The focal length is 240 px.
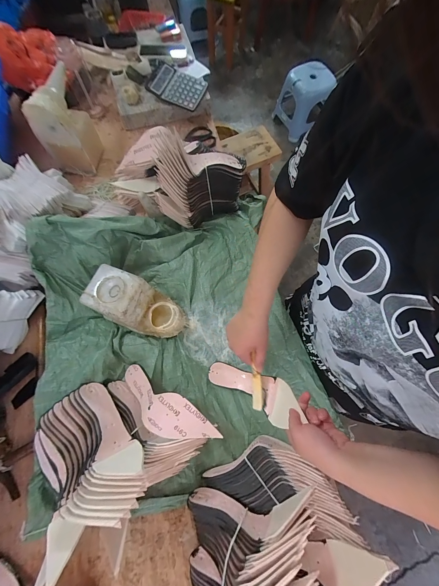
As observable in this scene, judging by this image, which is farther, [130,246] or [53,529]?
[130,246]

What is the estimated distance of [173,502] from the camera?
1.604 feet

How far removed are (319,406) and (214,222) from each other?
20.88 inches

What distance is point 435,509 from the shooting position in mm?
255

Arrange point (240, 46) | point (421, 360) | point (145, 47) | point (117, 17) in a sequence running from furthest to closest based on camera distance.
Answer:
point (240, 46) > point (117, 17) > point (145, 47) > point (421, 360)

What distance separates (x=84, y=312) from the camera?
1.931 ft

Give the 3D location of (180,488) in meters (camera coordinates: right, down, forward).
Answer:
(-0.082, 0.405, 0.498)

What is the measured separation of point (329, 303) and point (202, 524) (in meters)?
0.487

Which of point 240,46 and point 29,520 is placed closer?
point 29,520

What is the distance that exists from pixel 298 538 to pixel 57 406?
1.576 ft

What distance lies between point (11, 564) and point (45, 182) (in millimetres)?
773

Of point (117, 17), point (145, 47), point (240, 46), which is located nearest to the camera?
point (145, 47)

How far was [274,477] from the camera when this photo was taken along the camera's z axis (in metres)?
0.462

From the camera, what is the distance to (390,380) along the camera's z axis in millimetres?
245

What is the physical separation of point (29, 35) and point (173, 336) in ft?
3.080

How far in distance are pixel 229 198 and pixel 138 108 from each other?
0.450m

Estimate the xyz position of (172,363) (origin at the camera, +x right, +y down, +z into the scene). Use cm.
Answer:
(-11.1, 16.7, 57.0)

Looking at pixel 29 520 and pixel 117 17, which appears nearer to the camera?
pixel 29 520

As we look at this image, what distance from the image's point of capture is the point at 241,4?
4.602ft

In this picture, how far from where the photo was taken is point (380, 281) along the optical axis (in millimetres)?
204

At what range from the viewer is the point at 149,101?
0.755 m

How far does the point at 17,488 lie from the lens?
495mm

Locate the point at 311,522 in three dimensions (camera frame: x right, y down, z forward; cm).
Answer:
(14.6, 36.6, 38.2)
